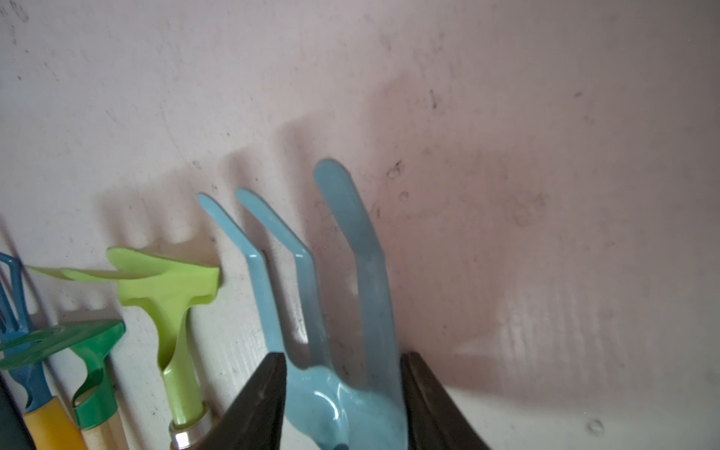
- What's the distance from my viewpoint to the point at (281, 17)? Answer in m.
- Depth: 0.084 m.
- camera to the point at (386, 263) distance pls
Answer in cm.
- The camera is 9.1 cm from the point at (386, 263).
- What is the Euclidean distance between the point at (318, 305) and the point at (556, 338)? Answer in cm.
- Roughly 8.1 cm.
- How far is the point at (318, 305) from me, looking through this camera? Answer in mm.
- The depth is 102 mm.
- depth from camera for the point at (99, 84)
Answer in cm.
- 11.4 cm.
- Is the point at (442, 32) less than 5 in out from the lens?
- yes
